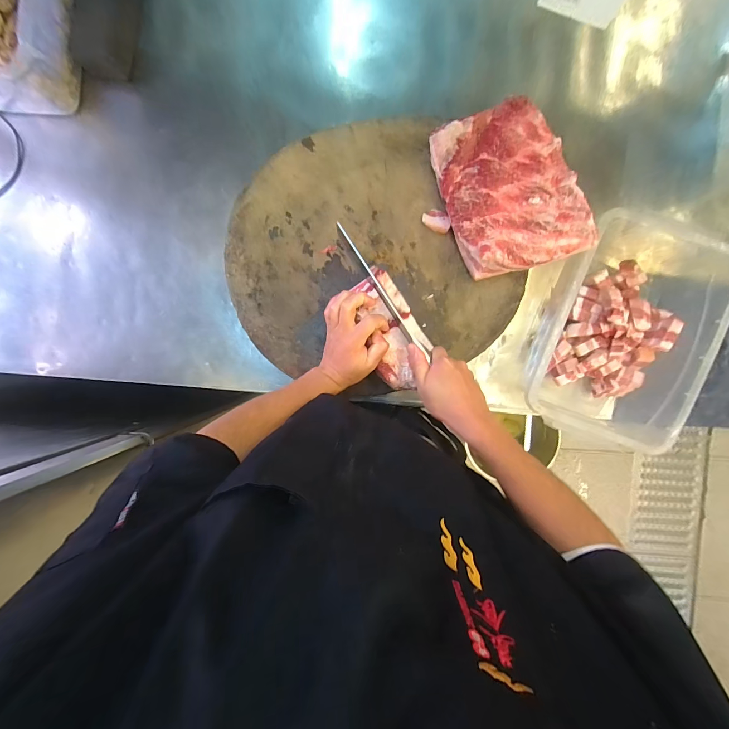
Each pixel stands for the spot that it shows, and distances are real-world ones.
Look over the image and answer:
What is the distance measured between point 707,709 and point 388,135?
26.28 inches

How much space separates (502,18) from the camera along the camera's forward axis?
1.899ft

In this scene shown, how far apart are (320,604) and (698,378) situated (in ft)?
1.981

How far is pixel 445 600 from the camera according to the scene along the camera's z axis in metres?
0.209

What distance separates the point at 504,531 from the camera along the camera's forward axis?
0.295m

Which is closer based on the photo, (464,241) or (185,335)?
(464,241)

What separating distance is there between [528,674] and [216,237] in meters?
0.683

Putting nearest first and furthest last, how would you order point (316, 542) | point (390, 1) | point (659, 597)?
1. point (316, 542)
2. point (659, 597)
3. point (390, 1)

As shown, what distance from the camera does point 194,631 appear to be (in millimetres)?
159

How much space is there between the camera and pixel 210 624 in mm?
162

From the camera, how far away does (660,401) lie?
52.6cm

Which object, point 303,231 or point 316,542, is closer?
point 316,542

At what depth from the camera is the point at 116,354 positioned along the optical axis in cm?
62.6

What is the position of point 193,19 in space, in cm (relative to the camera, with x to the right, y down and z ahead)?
(-30.6, -61.8, 60.1)

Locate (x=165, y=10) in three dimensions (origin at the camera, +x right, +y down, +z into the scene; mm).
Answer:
(-355, -632, 601)

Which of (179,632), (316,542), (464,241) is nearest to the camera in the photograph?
(179,632)

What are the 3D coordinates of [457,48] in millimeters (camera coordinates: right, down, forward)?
(160, -546, 581)

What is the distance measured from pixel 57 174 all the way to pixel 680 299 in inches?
43.74

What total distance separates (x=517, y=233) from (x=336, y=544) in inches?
17.77

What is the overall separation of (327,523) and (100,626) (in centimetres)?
12.6

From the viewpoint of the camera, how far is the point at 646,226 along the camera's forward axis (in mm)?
475

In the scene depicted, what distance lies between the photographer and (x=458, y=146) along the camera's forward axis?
1.551ft
